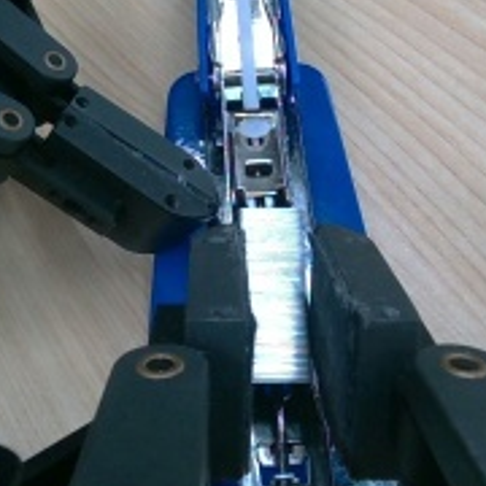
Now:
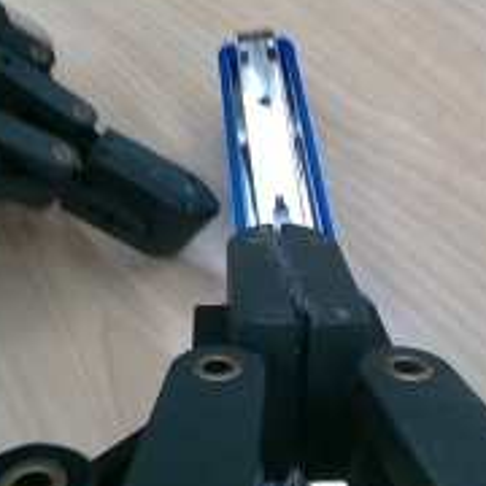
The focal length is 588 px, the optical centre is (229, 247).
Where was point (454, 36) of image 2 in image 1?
out of view
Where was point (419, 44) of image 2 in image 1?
out of view
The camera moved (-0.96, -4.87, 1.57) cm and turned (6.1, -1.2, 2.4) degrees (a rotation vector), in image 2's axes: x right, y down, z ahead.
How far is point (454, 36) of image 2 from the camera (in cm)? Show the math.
In image 1: out of view, so can't triangulate
Depth by eye ≈ 24.3 cm
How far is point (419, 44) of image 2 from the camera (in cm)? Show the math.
In image 1: out of view, so can't triangulate
Depth by eye ≈ 24.2 cm
